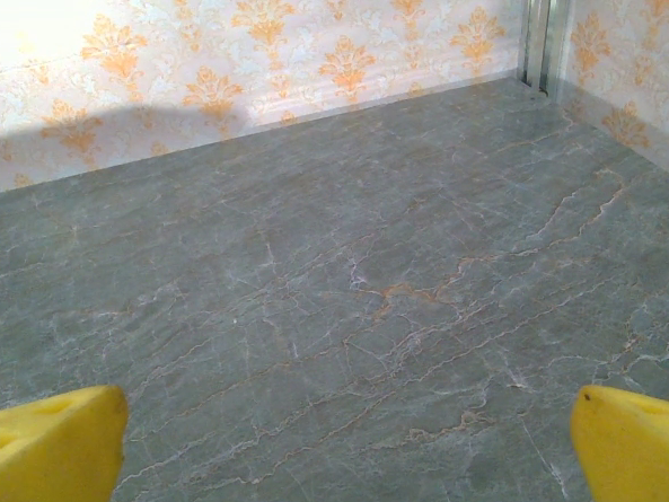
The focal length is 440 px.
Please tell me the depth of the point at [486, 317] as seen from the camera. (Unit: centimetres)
approx. 22.1 centimetres
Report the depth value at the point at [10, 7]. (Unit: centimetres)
approx. 37.7 centimetres
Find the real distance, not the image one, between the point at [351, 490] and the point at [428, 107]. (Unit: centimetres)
approx. 35.9 centimetres
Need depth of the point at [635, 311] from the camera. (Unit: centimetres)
approx. 20.7 centimetres
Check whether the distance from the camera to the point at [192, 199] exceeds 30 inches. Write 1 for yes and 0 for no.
0
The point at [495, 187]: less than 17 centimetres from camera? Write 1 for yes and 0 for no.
0
